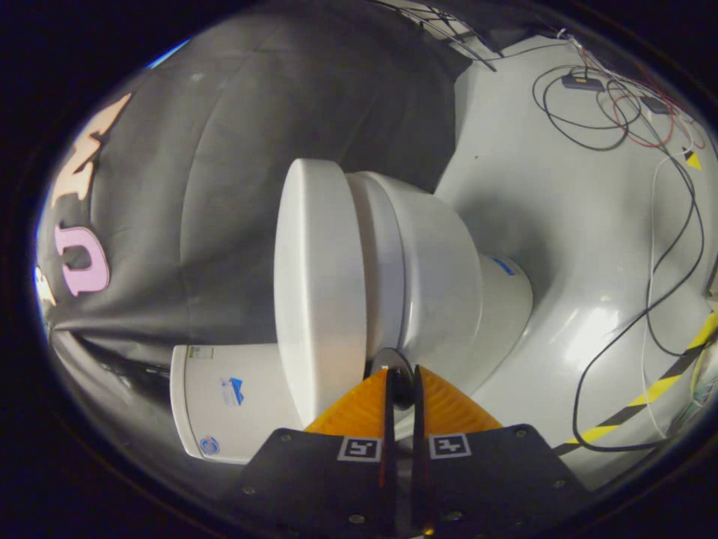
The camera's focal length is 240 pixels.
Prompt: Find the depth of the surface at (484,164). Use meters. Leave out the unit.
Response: 0.476

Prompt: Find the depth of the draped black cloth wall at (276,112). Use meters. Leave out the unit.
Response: 0.438

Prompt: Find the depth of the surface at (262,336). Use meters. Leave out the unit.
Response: 0.847

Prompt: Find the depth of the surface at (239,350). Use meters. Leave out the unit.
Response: 0.508

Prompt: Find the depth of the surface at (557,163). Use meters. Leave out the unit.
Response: 0.287

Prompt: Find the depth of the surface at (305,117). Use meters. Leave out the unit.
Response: 0.466

